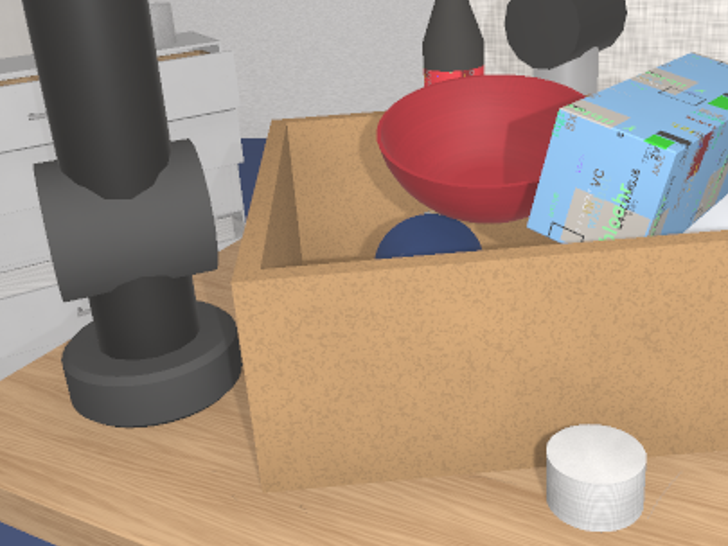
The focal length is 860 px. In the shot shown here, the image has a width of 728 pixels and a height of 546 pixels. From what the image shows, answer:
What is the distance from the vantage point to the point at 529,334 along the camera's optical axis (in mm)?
418

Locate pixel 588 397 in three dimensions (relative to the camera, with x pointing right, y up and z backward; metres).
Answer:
(0.113, -0.062, -0.434)

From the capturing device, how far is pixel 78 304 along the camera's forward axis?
1962 mm

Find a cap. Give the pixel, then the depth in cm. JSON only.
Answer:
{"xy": [595, 476], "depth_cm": 39.8}

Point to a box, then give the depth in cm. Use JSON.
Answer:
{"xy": [651, 151], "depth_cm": 41.6}

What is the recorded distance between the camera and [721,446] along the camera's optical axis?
45.0 centimetres

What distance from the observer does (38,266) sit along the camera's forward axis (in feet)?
6.944

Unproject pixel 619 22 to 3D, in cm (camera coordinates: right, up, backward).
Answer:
(25.5, 25.1, -84.8)

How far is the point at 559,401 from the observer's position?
435mm

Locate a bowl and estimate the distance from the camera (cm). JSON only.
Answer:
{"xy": [473, 144], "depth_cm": 61.4}

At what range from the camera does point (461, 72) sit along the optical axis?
814 millimetres

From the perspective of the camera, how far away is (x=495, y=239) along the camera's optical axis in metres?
0.709

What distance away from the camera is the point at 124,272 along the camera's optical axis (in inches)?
19.12
